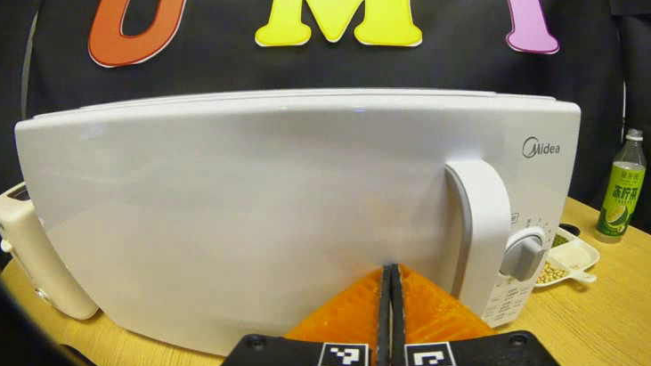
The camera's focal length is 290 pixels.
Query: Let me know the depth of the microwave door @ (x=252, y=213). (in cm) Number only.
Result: 13.2
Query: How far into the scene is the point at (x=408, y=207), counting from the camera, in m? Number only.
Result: 0.133
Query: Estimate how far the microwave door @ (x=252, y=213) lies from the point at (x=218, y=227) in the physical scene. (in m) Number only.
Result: 0.022
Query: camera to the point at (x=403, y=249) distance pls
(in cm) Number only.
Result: 14.3
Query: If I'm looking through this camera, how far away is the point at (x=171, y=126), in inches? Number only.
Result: 4.5
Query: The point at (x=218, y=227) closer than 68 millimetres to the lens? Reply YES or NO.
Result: NO
